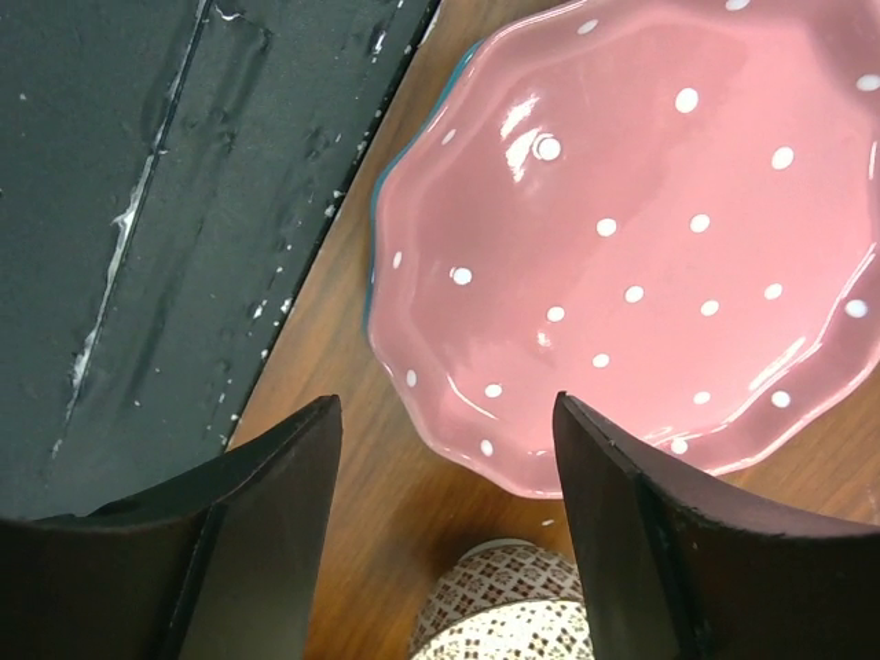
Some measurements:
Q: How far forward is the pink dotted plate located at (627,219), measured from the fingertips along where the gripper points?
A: Approximately 6.5 centimetres
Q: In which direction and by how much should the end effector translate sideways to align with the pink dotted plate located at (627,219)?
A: Right: 6.1 centimetres
